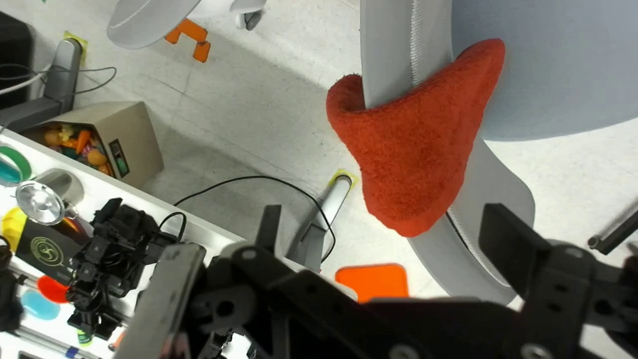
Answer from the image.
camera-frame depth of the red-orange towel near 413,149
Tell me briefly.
0.28 metres from the camera.
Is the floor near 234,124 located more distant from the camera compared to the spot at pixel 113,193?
yes
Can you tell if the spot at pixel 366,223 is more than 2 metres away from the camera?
no
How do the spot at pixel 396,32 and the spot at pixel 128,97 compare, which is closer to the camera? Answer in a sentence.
The spot at pixel 396,32 is nearer the lens.
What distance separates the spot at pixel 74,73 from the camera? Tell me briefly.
1.29 metres or so.
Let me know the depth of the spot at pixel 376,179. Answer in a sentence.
The spot at pixel 376,179 sits about 0.29 metres away.
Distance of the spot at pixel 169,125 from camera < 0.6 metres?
no
